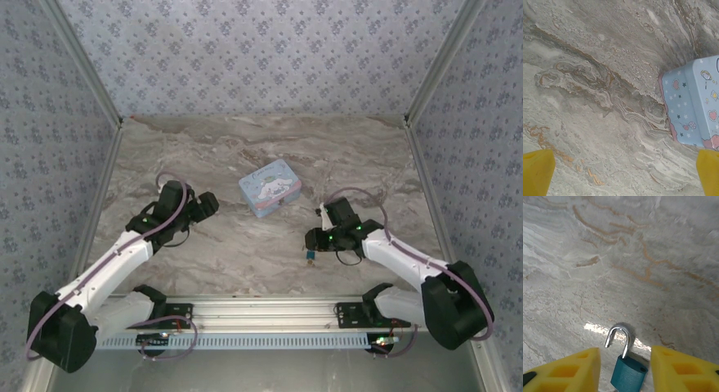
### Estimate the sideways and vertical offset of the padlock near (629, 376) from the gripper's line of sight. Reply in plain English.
That's 3 mm to the right and 33 mm down.

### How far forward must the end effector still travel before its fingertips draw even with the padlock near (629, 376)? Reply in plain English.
I'd say 11 mm.

